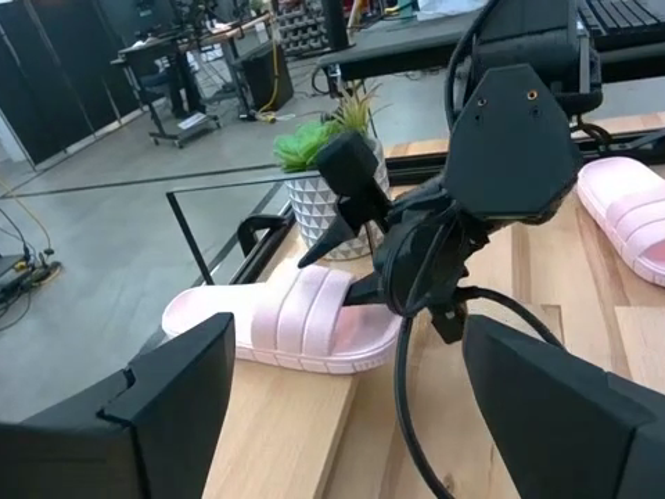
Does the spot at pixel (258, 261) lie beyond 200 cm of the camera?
no
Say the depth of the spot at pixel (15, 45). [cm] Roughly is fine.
427
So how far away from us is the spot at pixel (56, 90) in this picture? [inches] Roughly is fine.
180
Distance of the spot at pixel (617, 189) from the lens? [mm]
519
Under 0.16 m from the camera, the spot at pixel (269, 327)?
no
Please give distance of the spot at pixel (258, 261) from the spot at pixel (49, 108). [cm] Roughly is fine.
514
